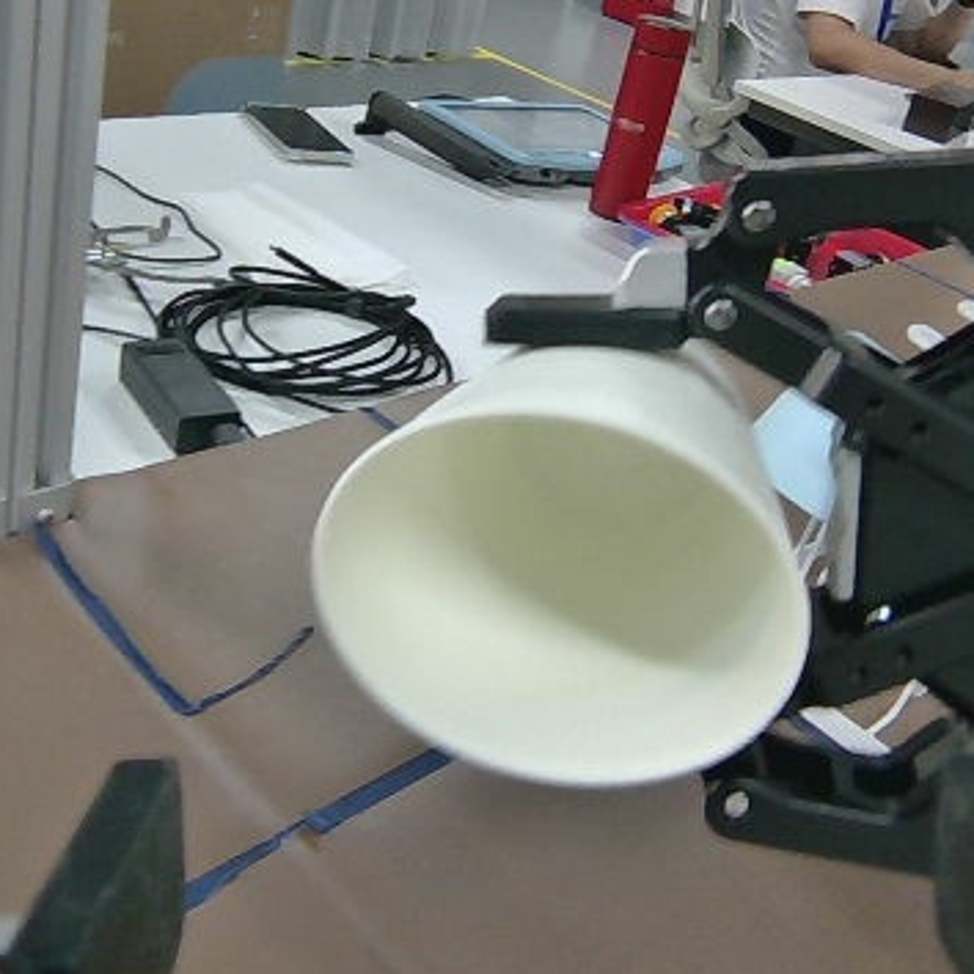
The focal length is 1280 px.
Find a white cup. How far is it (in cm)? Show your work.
Location: (562, 587)
Edge pixels: (345, 661), (775, 498)
Size in pixels = sqrt((775 - 345)^2 + (661 - 498)^2) = 460 px
True size ≈ 8.3 cm
Depth = focal length * true size / size in pixels = 1280 * 8.3 / 460 = 23.1 cm
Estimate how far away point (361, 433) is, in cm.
75.4
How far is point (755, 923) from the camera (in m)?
0.49
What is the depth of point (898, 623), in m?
0.24
